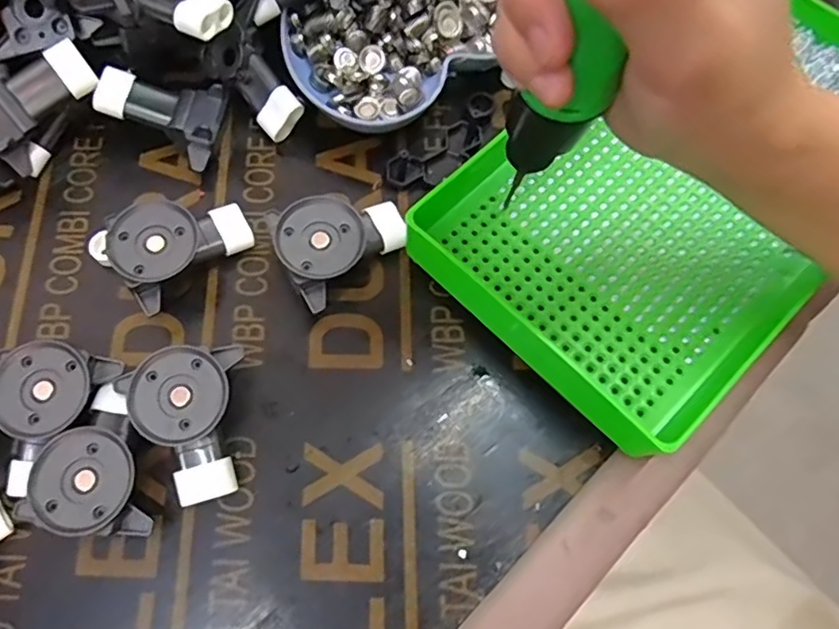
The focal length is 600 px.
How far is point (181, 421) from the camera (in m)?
0.255
